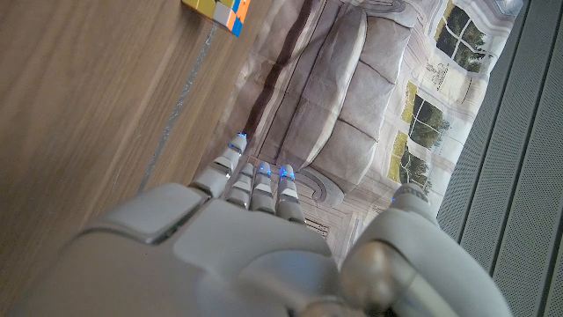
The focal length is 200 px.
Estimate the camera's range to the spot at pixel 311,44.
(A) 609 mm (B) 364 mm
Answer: (A) 609 mm
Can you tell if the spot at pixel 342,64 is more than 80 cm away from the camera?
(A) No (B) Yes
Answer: (A) No
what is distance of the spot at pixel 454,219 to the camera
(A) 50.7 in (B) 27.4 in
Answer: (A) 50.7 in
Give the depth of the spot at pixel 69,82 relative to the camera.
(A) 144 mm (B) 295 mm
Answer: (A) 144 mm
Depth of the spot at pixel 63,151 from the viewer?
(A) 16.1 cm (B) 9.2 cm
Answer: (A) 16.1 cm
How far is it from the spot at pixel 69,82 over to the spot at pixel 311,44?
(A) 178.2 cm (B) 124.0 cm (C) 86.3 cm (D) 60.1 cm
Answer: (D) 60.1 cm
